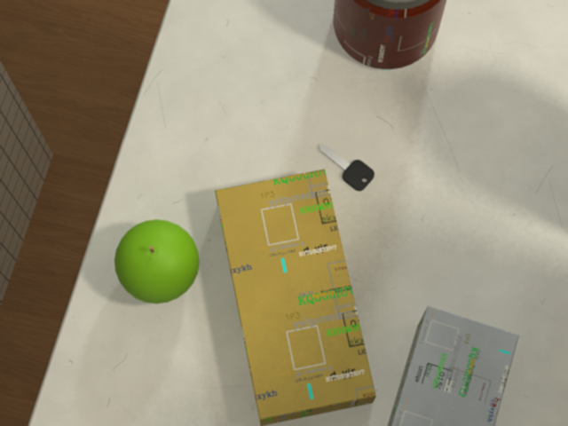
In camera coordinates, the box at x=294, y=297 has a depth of 85.9 cm.
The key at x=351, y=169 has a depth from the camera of 92.3 cm.
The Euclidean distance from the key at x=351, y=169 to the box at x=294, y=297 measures 12.5 cm.
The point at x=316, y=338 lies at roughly 85.0 cm from the camera.
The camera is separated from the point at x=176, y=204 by 91.9 cm.
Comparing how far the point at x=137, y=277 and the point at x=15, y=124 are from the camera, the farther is the point at x=15, y=124.
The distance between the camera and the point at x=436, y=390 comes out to 80.3 cm.
